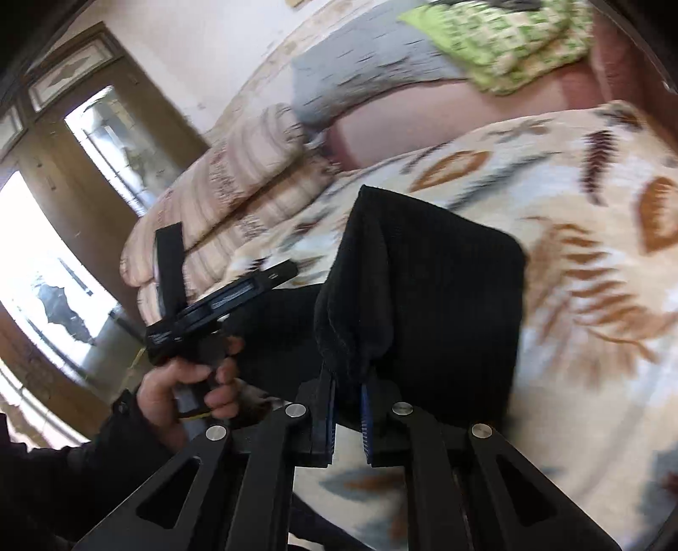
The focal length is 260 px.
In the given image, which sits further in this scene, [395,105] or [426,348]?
[395,105]

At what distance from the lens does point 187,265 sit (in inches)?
26.10

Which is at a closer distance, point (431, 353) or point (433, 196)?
point (431, 353)

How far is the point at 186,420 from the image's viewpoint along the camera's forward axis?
0.195 metres

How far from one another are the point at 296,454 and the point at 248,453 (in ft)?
0.046

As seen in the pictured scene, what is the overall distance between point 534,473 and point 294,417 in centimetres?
7.4

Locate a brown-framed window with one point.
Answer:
(106, 140)

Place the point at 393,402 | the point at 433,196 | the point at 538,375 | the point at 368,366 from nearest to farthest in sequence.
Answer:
the point at 393,402 → the point at 368,366 → the point at 538,375 → the point at 433,196

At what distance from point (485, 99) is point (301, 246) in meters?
0.534

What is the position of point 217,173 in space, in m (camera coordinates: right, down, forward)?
(-0.345, -0.321, 0.591)

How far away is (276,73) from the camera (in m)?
0.813

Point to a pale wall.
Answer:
(220, 47)

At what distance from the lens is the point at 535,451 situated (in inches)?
4.09

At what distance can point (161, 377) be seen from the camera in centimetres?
18.3

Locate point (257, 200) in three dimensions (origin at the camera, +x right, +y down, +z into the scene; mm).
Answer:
(-237, -250, 648)

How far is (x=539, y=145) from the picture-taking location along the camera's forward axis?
0.278 meters

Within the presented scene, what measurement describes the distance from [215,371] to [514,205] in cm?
35.6

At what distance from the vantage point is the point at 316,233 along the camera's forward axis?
19.07 inches

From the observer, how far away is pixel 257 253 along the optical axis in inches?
23.90
